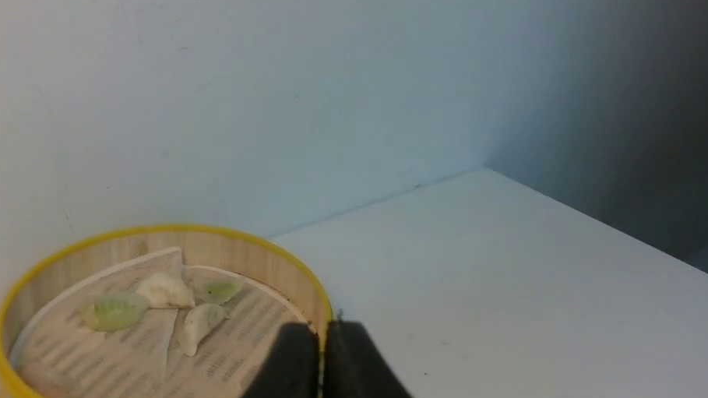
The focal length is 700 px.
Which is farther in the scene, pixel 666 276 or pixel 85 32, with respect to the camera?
pixel 666 276

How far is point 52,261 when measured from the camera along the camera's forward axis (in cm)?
57.6

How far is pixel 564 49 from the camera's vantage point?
1019 mm

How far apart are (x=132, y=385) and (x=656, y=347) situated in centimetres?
50.4

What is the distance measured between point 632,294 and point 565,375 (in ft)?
0.63

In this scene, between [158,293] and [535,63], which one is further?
[535,63]

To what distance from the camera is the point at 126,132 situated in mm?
604

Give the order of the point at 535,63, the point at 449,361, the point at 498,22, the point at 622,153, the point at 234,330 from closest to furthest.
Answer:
the point at 234,330 → the point at 449,361 → the point at 498,22 → the point at 535,63 → the point at 622,153

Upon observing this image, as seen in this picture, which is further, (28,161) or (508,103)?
(508,103)

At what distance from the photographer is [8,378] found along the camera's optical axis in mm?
460

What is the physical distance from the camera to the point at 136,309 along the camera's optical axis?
58.7cm

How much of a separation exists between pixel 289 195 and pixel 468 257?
0.22 m

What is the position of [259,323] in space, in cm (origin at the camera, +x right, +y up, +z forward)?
(-8.2, -10.8, 60.5)

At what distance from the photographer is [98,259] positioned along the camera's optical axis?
2.017ft

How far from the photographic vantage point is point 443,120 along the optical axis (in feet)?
2.98

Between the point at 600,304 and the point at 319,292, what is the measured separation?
0.35m

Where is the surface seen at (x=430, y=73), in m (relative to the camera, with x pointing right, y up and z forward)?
(0.091, 0.150, 0.847)

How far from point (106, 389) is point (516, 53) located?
0.68 meters

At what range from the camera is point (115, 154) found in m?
0.61

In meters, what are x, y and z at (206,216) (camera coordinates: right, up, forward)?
(-0.151, -0.018, 0.715)

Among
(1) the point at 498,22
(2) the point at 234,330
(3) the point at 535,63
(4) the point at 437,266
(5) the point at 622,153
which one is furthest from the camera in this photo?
(5) the point at 622,153

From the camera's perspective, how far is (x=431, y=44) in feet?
2.70

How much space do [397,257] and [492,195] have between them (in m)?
0.24
